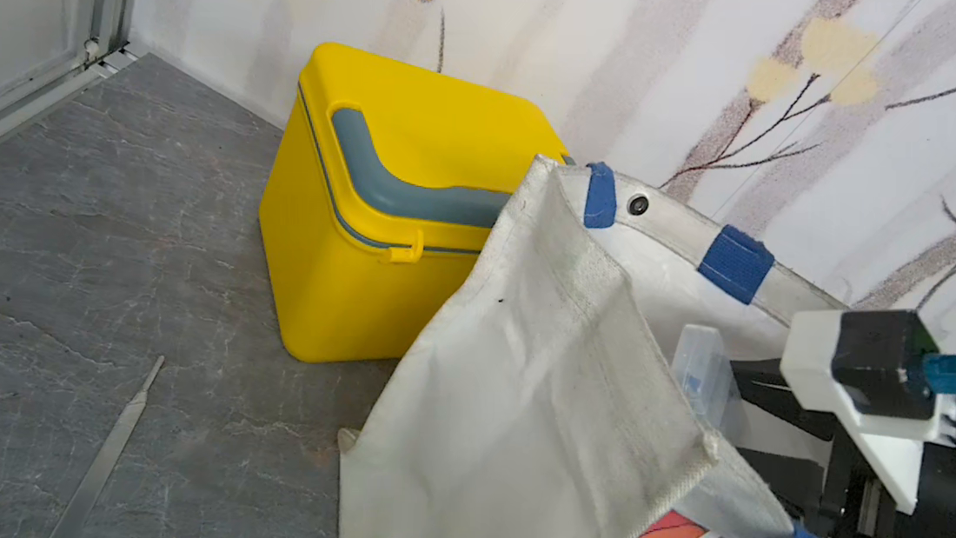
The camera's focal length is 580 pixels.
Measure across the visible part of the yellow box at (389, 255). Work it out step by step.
True span ≈ 19.9 cm
Opposite edges: (358, 358), (445, 75)
Span in the image = √((445 − 358)² + (358 − 75)²) = 296 px
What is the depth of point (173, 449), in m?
0.320
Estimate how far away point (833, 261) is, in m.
0.592
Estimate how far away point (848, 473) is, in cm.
25.5
